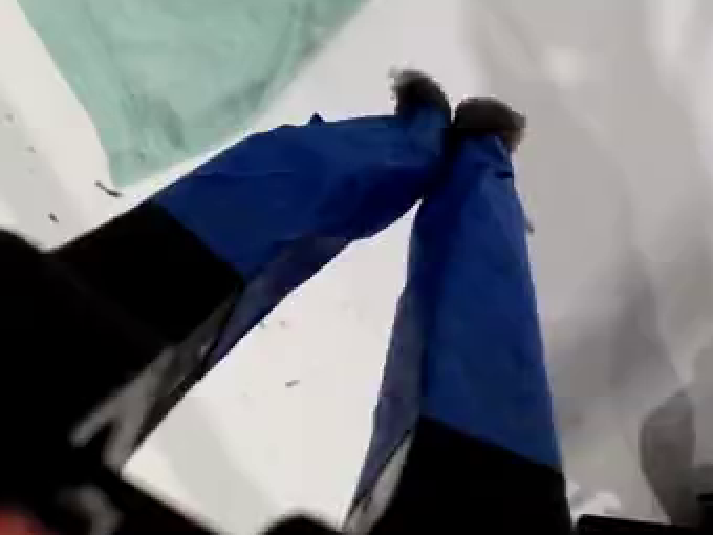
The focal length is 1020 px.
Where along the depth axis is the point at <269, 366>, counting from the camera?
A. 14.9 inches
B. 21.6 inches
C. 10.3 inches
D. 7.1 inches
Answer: A
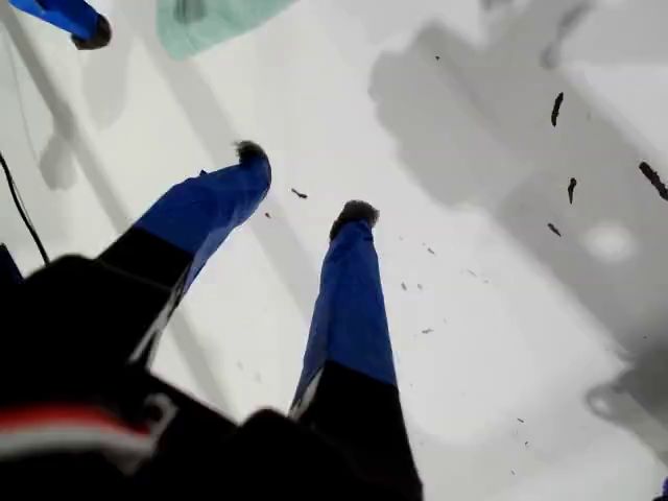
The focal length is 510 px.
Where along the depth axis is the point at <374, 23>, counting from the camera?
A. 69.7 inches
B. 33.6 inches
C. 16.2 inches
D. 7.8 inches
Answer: D
